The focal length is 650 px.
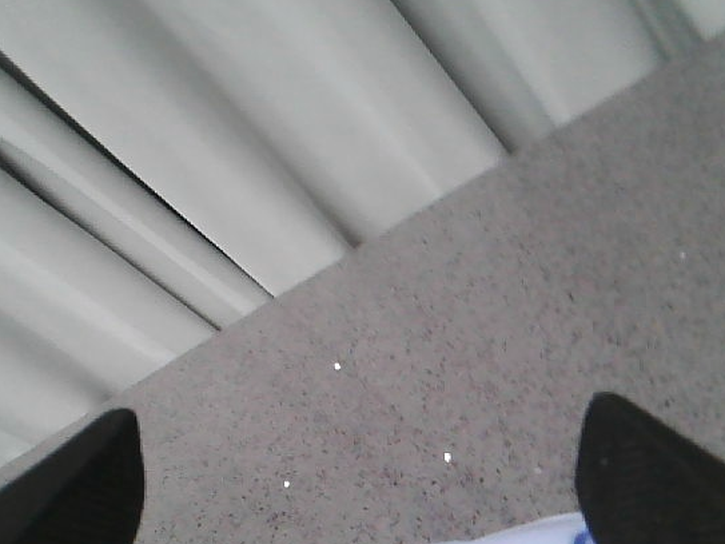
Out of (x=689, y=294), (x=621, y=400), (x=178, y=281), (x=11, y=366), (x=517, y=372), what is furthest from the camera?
(x=11, y=366)

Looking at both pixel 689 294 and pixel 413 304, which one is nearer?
pixel 689 294

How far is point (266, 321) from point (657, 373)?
0.376 meters

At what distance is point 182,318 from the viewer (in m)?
0.669

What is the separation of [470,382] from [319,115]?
270mm

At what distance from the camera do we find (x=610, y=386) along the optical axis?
0.348m

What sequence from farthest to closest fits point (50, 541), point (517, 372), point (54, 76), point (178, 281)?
point (178, 281) → point (54, 76) → point (517, 372) → point (50, 541)

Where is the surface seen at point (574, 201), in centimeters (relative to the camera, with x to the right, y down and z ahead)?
(15.1, -5.0, 46.7)

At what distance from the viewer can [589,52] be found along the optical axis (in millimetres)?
511

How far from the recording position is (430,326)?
1.550ft

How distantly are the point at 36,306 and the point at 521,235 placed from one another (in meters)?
0.493

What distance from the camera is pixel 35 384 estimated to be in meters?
0.720

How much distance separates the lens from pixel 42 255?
2.007 feet

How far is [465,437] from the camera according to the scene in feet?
1.265

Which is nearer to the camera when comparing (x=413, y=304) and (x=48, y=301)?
(x=413, y=304)

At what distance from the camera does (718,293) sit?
1.135 ft

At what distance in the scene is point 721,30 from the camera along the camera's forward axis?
500mm

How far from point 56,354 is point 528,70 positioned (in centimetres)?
55.8

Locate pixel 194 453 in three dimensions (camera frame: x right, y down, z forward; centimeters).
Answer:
(-14.1, 15.2, 55.2)

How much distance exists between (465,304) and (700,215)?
0.158m

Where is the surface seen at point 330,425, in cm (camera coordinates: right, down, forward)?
(-2.3, 11.0, 46.7)
